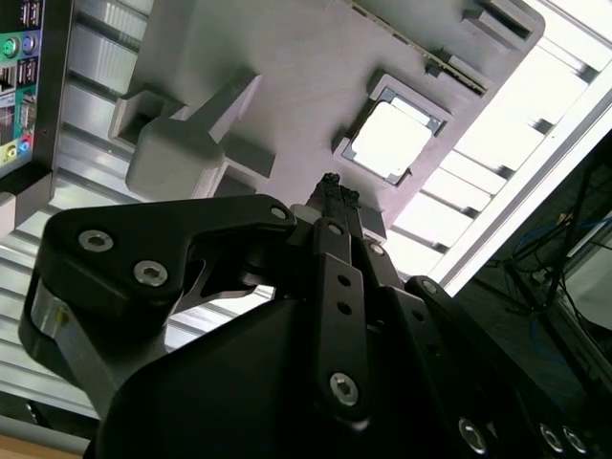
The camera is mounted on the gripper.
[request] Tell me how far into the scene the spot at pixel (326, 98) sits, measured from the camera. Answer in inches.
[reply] Close to 10.1 inches.
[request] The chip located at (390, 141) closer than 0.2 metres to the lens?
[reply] no
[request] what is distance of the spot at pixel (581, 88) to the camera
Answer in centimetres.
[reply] Roughly 25.2 centimetres.
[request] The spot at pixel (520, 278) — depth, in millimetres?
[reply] 1136 millimetres.
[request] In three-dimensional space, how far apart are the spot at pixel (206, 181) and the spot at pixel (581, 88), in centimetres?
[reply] It's about 26.1 centimetres.
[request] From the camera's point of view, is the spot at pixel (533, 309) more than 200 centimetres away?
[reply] no
